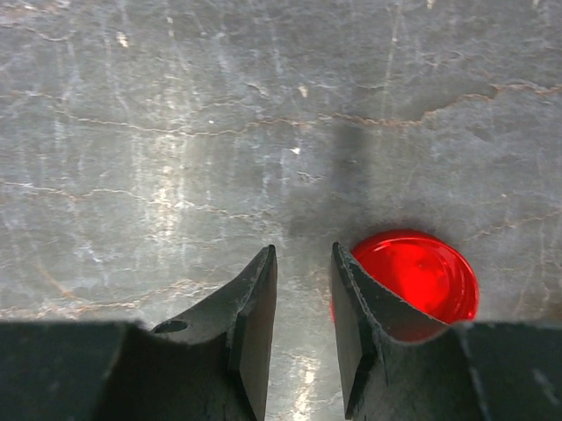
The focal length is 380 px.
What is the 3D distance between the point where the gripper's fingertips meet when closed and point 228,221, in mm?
41

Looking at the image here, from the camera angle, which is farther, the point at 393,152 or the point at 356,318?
the point at 393,152

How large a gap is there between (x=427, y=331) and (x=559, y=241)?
5.37 inches

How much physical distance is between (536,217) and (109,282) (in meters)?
0.198

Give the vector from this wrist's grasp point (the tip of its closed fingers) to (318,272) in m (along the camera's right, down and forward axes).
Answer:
(0.008, 0.011, 0.026)

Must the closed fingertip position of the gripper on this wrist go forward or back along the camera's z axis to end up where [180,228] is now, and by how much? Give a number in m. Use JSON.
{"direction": "forward", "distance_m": 0.025}

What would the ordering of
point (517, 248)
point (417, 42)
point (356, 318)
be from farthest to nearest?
point (517, 248)
point (417, 42)
point (356, 318)

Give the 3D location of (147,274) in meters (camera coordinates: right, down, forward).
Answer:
(-0.062, 0.030, 0.183)

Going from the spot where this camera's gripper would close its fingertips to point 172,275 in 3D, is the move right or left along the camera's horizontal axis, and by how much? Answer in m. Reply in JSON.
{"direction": "left", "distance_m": 0.060}

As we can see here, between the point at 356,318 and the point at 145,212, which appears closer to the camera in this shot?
the point at 356,318

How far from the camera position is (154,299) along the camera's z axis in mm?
186

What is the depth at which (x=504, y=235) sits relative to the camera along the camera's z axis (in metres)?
0.162

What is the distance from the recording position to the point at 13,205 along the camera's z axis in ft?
0.581

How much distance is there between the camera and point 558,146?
149mm

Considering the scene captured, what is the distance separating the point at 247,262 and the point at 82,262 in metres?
0.078

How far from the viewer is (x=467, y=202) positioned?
159 millimetres

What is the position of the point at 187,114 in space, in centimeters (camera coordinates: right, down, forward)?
(-3.8, -3.9, 15.8)

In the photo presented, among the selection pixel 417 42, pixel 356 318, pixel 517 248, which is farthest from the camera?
pixel 517 248

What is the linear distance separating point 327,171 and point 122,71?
9.2 centimetres

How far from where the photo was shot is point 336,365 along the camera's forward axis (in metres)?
0.190

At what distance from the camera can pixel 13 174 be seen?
0.567 feet

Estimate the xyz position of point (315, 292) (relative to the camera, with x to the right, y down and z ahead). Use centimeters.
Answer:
(1.7, 3.9, 17.8)

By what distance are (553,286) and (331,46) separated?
0.487ft

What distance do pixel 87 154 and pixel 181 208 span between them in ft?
0.147

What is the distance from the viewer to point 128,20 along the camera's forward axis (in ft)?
0.491

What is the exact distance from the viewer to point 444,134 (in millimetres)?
152

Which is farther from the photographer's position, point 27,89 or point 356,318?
point 27,89
